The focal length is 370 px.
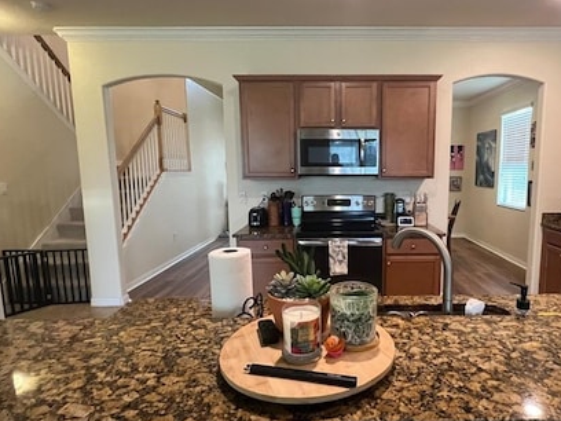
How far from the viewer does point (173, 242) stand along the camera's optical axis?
6.04 m

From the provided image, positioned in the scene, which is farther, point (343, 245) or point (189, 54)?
point (189, 54)

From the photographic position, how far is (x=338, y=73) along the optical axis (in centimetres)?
365

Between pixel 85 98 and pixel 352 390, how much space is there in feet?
13.6

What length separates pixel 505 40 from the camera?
3.38 metres

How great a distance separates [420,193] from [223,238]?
203 inches

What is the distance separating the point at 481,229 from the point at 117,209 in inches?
221

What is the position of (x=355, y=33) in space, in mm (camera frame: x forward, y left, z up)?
(3568, -755, 1718)

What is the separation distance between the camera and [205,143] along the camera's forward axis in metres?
7.54

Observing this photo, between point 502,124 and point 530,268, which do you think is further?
point 502,124

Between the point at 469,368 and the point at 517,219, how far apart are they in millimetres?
5078

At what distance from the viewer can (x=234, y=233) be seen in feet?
12.3

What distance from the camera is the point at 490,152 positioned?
572 centimetres

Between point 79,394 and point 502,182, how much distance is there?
19.8ft

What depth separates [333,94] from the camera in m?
3.44

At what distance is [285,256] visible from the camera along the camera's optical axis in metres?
1.07

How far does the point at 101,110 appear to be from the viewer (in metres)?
4.05

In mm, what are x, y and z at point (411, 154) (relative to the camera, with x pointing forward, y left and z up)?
(3394, -1272, 531)

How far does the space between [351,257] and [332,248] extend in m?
0.19

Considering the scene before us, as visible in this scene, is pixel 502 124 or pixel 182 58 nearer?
pixel 182 58

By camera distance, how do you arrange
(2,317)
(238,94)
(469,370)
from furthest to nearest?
1. (238,94)
2. (2,317)
3. (469,370)

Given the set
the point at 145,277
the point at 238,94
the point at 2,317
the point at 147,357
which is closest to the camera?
the point at 147,357

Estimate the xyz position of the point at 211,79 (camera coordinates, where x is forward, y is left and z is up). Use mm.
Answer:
(3840, 643, 1291)
